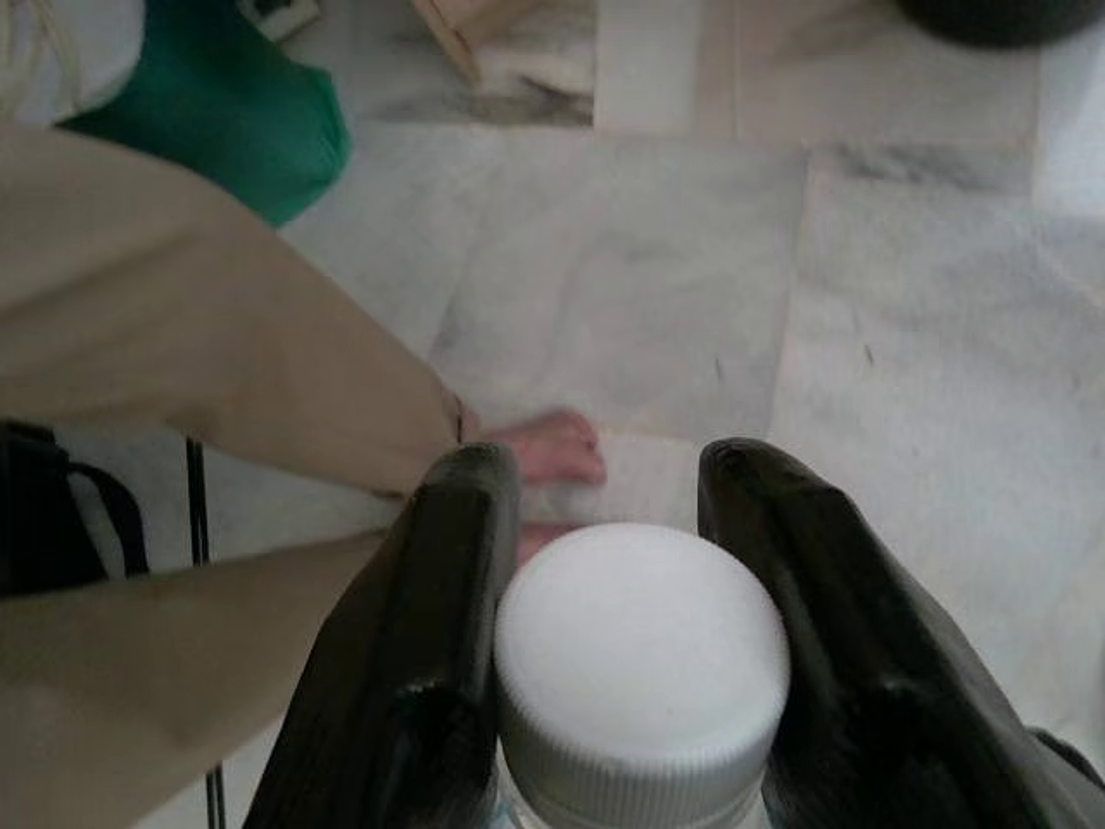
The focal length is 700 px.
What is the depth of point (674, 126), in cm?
75.3
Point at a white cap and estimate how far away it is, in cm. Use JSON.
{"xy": [641, 655], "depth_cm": 6.4}
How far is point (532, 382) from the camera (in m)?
0.745
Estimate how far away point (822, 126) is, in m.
0.709
